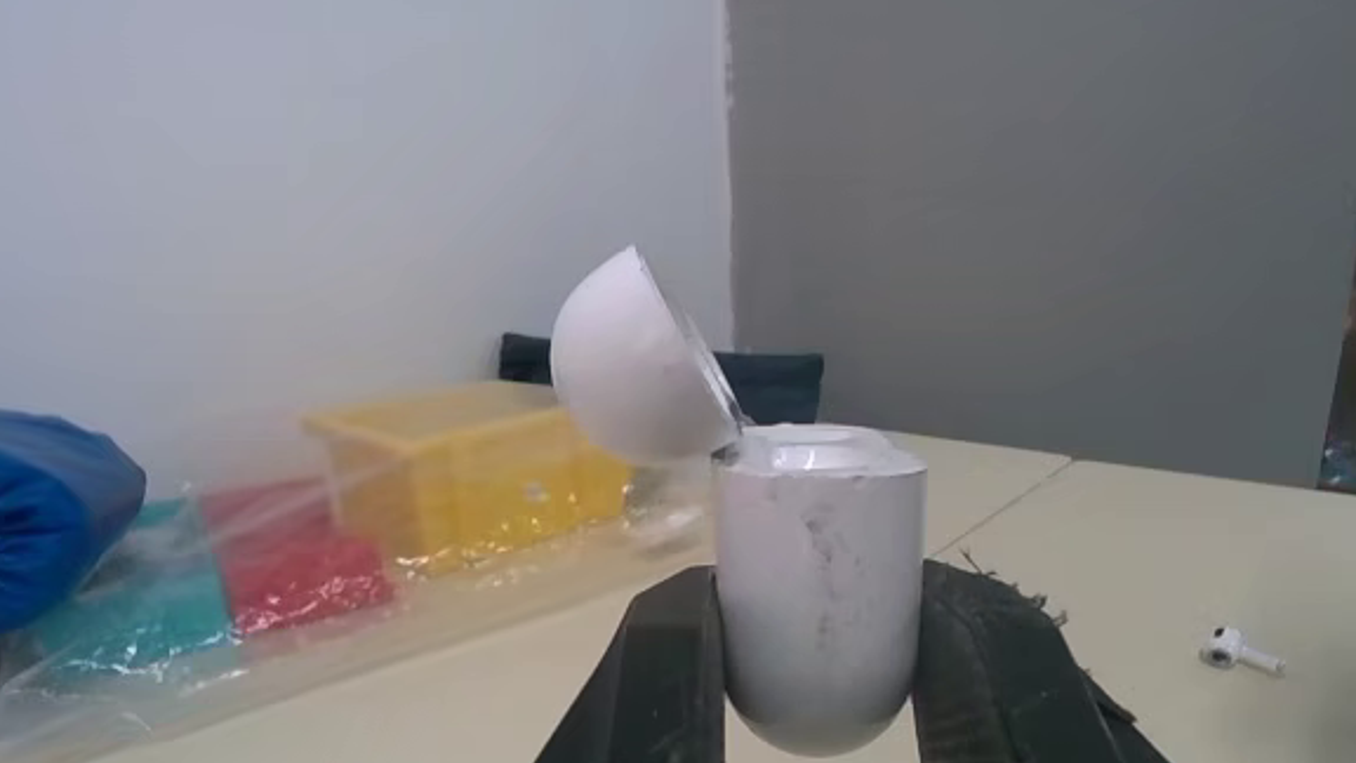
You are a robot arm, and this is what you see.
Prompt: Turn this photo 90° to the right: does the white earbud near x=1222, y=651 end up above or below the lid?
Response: below

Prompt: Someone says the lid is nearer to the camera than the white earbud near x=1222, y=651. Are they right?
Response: yes

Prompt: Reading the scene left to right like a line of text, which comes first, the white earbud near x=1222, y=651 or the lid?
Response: the lid

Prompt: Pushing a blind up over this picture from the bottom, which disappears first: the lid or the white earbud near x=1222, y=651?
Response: the white earbud

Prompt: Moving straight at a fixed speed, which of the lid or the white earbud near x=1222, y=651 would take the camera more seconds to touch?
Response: the white earbud

